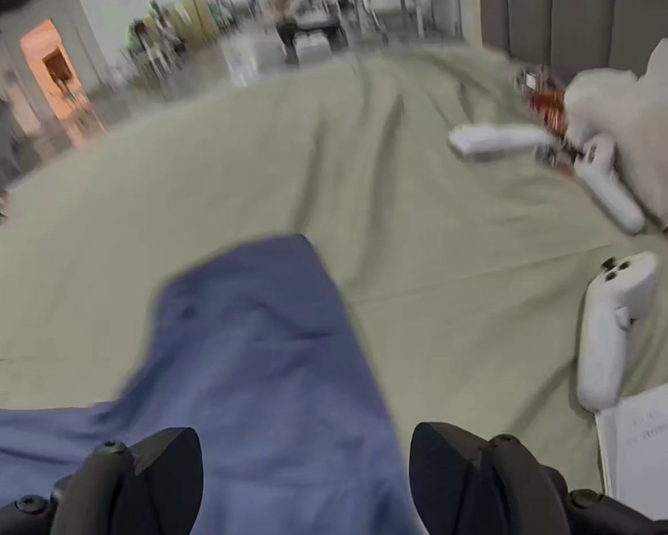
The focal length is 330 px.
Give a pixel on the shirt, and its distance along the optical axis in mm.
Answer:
(269, 350), 217 mm

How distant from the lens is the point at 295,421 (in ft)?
0.607

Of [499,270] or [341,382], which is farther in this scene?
[499,270]

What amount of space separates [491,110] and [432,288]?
343 mm

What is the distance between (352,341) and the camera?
8.42 inches

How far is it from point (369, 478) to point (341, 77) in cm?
69.1

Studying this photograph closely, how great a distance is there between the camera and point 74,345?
255mm

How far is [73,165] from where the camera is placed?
2.217 ft

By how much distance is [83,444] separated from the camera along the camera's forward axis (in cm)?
18.0

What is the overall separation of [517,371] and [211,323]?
0.731ft

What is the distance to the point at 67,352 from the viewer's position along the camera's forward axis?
0.818 feet

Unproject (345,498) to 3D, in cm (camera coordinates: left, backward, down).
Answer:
(-0.8, -15.2, 12.8)

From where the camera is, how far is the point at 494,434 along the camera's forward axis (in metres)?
0.163

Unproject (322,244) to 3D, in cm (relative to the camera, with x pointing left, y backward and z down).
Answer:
(1.0, -28.8, -2.1)

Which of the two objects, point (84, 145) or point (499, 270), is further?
point (84, 145)

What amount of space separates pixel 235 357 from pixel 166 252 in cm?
17.4

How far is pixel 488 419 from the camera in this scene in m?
0.170

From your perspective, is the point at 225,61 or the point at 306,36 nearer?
the point at 306,36
